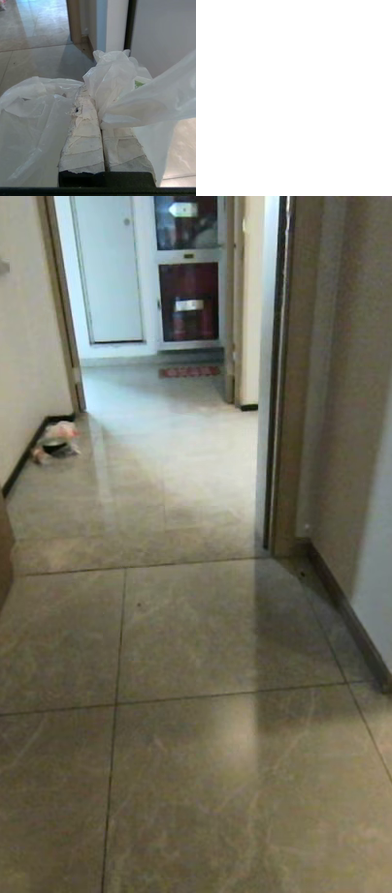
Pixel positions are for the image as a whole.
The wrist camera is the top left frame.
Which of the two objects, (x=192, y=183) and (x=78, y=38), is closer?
(x=192, y=183)

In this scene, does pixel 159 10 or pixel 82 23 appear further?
pixel 82 23

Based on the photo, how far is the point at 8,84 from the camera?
1.152 meters

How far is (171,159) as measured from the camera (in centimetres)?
79.7

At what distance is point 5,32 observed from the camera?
1762 mm

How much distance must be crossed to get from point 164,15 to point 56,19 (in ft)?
4.895

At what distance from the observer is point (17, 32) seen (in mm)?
1754

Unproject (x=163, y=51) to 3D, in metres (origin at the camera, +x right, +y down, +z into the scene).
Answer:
(0.339, -0.242, 0.956)

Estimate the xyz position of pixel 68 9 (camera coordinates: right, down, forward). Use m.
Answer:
(-0.231, -0.692, 1.365)

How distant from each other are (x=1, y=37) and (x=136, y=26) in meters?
1.463

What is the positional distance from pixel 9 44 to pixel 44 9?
3.087ft

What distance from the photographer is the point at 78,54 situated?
1426 mm

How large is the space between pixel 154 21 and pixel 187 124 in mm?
530

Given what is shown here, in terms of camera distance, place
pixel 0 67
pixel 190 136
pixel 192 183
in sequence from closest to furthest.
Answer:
pixel 192 183
pixel 190 136
pixel 0 67

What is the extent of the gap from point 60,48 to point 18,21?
0.903 m

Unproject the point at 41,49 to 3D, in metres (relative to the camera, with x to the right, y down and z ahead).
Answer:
(-0.493, -0.421, 1.493)

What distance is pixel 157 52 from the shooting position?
954 mm

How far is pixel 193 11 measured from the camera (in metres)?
0.832

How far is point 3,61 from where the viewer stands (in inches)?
53.69

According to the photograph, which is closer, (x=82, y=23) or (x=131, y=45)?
(x=131, y=45)

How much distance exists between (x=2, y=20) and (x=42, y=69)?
1.255 metres

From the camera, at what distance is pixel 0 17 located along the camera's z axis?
2102 mm

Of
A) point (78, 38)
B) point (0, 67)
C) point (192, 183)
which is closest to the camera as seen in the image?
point (192, 183)
